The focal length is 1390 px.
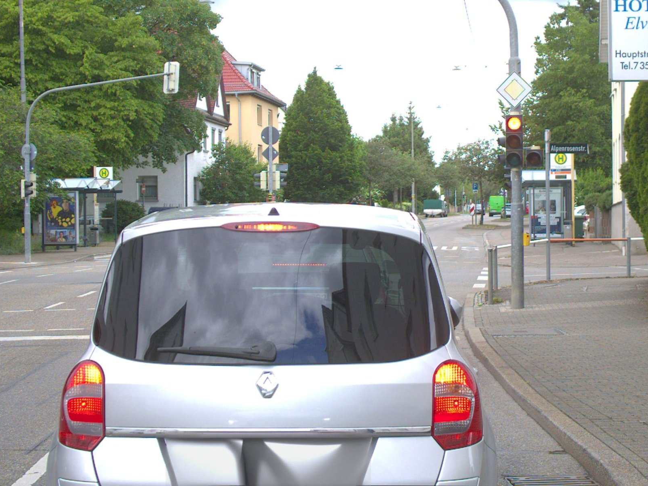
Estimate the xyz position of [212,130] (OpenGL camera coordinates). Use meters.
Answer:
(-6.11, 6.11, -76.07)

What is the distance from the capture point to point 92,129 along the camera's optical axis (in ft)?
203

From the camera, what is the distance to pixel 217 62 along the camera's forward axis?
6877cm

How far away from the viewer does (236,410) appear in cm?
474

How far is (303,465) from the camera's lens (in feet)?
15.6

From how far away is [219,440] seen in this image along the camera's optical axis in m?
4.75

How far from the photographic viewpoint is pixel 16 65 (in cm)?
6091

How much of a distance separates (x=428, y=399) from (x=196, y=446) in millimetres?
822

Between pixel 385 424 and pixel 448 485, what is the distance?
31 centimetres

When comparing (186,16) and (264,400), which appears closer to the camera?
(264,400)

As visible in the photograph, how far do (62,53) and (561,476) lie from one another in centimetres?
5696

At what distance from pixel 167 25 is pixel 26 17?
8560 millimetres

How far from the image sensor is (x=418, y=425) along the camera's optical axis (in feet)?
15.8

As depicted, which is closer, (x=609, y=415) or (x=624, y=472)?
(x=624, y=472)

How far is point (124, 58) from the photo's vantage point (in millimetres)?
63033

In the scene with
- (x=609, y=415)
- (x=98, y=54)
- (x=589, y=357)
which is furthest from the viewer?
(x=98, y=54)

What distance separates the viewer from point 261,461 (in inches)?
189

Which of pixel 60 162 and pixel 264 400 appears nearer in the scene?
pixel 264 400

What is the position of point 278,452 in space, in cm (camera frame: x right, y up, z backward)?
(-16, -71, -476)

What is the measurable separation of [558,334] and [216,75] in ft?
177

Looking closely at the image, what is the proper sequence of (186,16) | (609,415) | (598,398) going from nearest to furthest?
(609,415)
(598,398)
(186,16)

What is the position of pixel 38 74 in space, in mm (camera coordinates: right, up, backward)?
(-12502, 7322, -60920)

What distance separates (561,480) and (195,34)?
63.9 metres
